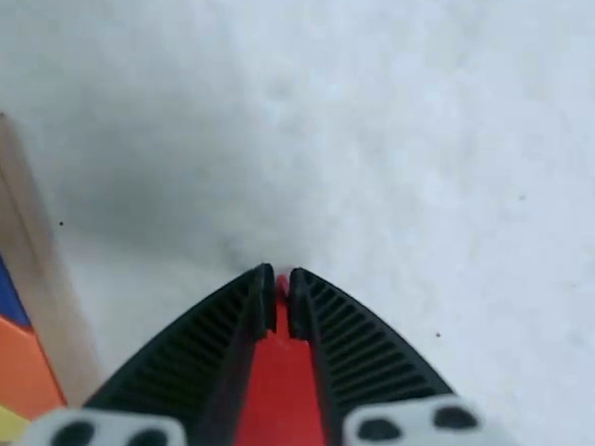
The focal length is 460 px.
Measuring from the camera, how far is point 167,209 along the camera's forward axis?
121mm

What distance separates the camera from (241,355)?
0.103 metres

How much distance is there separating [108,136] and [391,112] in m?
0.068

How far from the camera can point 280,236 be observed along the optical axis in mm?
123

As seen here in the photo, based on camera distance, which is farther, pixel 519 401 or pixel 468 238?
pixel 519 401

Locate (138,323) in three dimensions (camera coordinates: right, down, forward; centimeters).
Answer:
(-4.8, 3.0, 14.1)

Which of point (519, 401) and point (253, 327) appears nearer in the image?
point (253, 327)

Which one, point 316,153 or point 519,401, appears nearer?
point 316,153

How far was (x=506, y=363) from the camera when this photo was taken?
0.461 ft

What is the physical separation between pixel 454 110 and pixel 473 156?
13 millimetres

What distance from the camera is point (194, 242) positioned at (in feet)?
0.412

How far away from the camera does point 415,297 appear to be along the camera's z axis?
0.130m

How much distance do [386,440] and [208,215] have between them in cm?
7.1

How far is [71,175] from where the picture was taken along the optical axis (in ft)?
0.386

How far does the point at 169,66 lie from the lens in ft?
0.337

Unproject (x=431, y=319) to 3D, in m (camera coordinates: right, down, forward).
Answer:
(0.039, 0.028, 0.134)

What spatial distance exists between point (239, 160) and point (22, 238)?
0.190 feet
